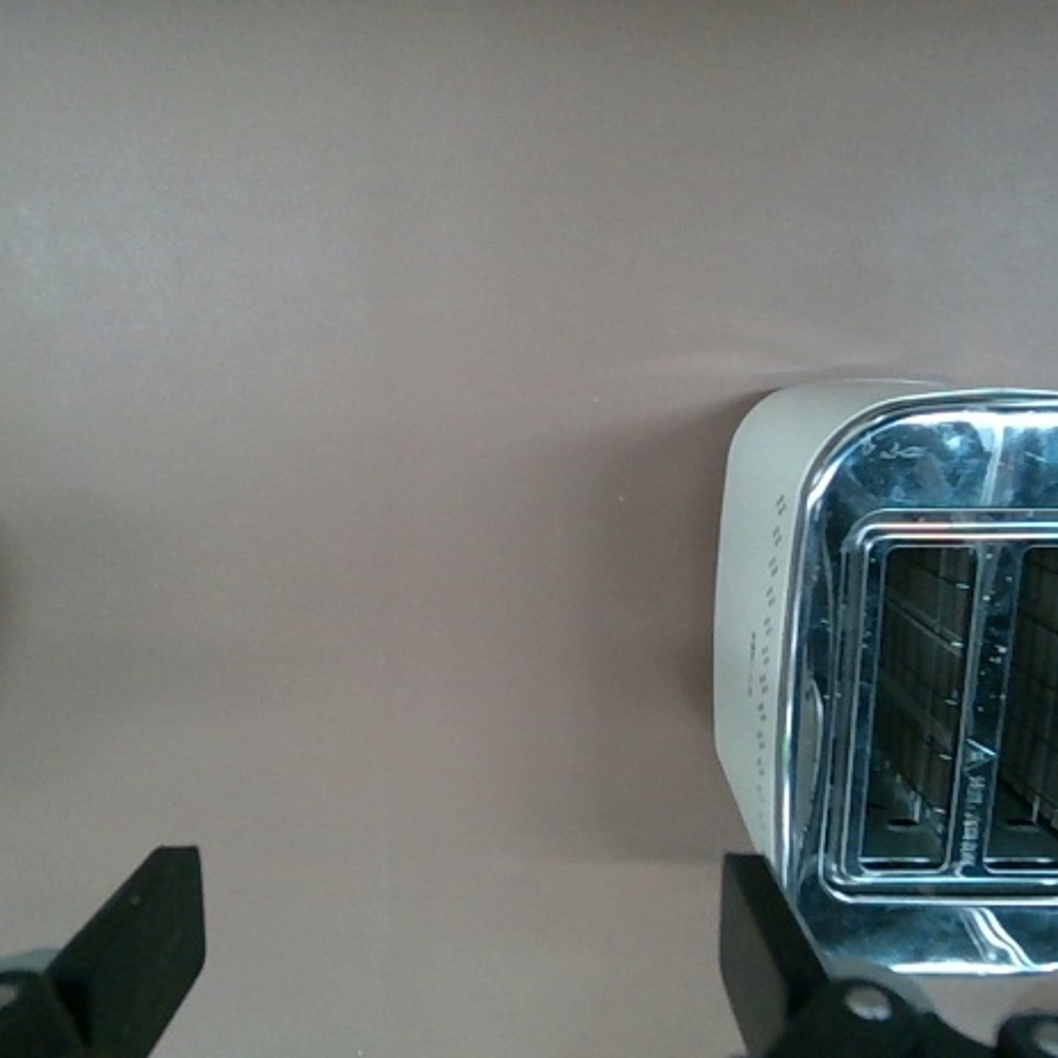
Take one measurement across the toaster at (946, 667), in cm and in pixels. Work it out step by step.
True span ≈ 24.3 cm
Endpoints: (923, 972), (967, 390)
Span in the image = √((967 - 923)² + (972 - 390)²) = 584 px
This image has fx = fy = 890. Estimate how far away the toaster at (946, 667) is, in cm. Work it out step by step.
Distance from the camera = focal length × true span / span in the image = 890 × 24.3 / 584 = 37.0 cm
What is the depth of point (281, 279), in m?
0.49
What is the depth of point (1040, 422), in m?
0.32
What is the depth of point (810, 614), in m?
0.35
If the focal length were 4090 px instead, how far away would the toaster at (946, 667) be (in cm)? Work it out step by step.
Distance from the camera = focal length × true span / span in the image = 4090 × 24.3 / 584 = 170.2 cm
